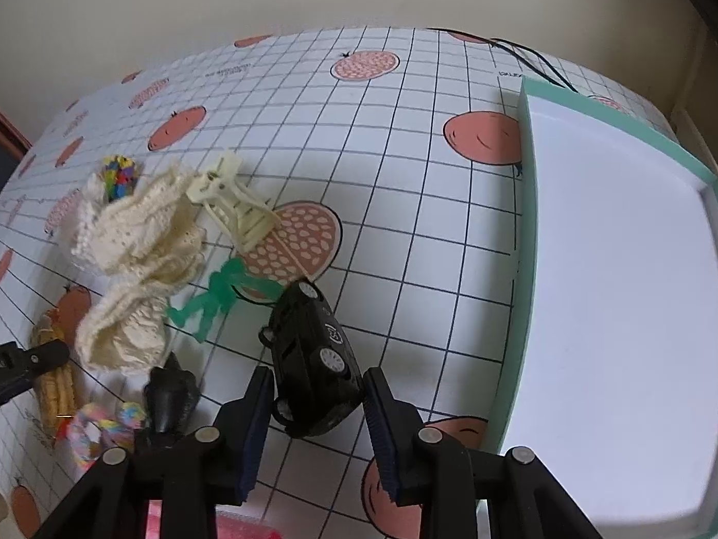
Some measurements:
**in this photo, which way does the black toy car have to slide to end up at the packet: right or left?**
Left

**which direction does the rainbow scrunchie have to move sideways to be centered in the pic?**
Right

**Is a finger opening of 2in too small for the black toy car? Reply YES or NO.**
NO

